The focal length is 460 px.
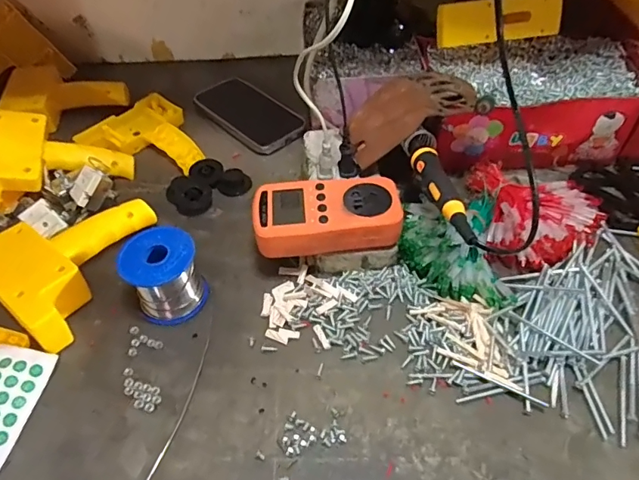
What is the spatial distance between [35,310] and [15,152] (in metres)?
0.207

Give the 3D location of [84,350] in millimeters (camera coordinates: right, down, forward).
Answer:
(-200, 94, 381)

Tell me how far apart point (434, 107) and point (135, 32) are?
472 millimetres

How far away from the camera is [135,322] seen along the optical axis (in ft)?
1.307

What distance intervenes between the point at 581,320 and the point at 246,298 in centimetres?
28.2

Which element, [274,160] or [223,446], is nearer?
[223,446]

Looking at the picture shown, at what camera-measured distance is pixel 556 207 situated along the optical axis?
0.446 m

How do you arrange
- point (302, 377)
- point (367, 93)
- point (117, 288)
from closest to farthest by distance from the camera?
point (302, 377) < point (117, 288) < point (367, 93)

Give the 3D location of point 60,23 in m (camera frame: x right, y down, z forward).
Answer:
(-0.374, -0.312, 0.644)

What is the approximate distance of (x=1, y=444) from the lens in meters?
0.325

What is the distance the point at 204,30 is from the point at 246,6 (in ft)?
0.247

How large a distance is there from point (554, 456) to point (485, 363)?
2.93 inches

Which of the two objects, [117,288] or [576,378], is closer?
[576,378]

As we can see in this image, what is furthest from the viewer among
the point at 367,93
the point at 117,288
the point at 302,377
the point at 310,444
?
the point at 367,93

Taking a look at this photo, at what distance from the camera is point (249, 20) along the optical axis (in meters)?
0.656

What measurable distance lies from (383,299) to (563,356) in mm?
145

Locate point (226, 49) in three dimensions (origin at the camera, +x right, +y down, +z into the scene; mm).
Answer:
(-141, -287, 687)

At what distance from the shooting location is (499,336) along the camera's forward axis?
14.92 inches

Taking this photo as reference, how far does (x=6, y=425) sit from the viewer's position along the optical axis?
0.332m

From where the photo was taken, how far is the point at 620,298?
40.5 centimetres

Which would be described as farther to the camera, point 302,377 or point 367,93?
point 367,93

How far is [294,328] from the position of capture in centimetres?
39.3

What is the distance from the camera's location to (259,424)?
0.343 m
